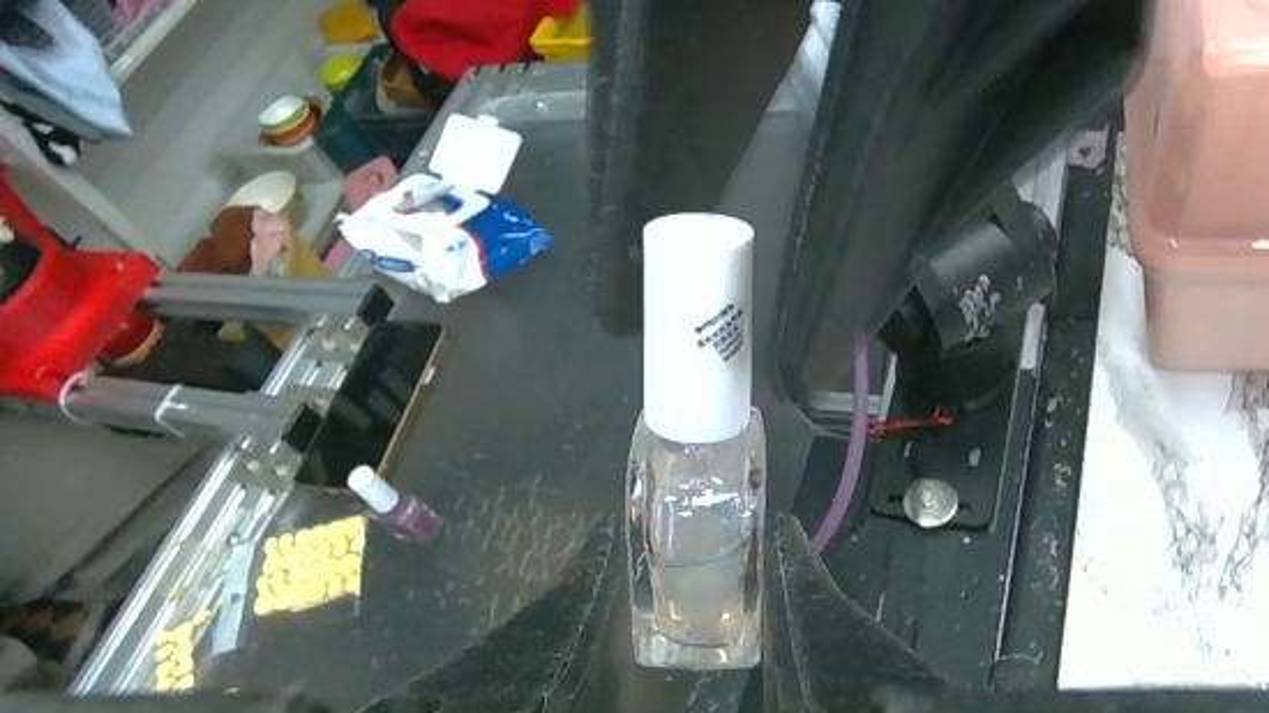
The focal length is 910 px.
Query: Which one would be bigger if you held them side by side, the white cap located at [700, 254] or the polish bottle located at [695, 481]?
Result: The polish bottle.
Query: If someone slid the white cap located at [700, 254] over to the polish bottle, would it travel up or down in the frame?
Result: Down.
